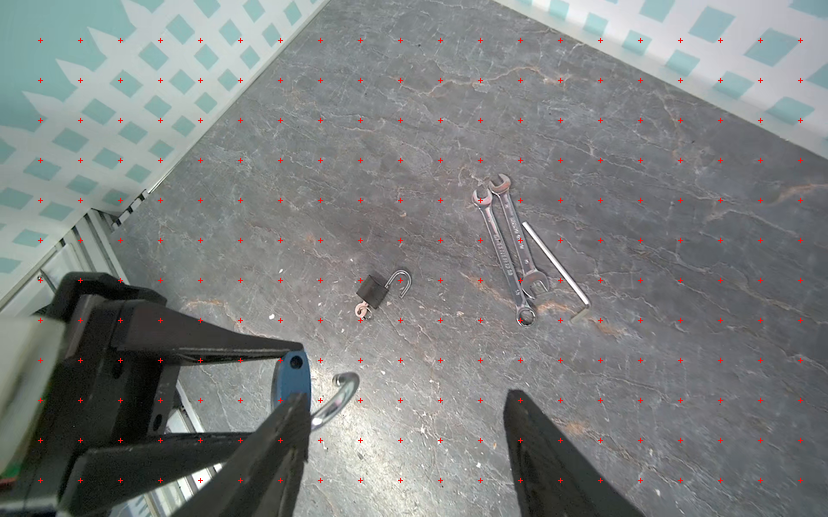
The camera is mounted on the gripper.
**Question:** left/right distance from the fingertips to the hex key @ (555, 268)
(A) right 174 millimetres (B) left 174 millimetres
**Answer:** A

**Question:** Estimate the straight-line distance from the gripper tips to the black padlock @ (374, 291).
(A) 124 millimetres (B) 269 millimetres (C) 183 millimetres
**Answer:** B

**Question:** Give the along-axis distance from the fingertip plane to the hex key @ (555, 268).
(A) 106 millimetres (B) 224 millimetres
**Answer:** B

